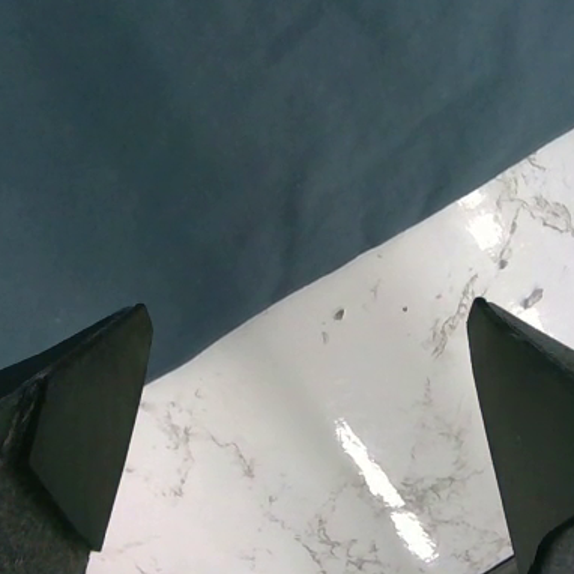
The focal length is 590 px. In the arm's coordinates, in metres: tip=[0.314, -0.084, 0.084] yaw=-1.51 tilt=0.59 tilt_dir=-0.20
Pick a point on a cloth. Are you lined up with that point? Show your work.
Cloth: pixel (108, 96)
Spot straight below the gripper: (274, 237)
Offset right in the picture ≈ -0.053 m
Offset up in the picture ≈ 0.051 m
Picture right, in the arm's axes = (cos(yaw), sin(yaw)) = (cos(-1.51), sin(-1.51)) = (0.061, -0.998)
Picture up, in the arm's axes = (-sin(yaw), cos(yaw)) = (0.998, 0.061)
Move = offset right · picture right + offset up · picture up = -0.053 · (0.061, -0.998) + 0.051 · (0.998, 0.061) = (0.048, 0.056) m
New position = tip + move = (0.314, -0.084) + (0.048, 0.056) = (0.362, -0.028) m
Distance to move = √(0.048² + 0.056²) = 0.074 m
Lined up (within 0.02 m)? 0.074 ≥ 0.02, so no
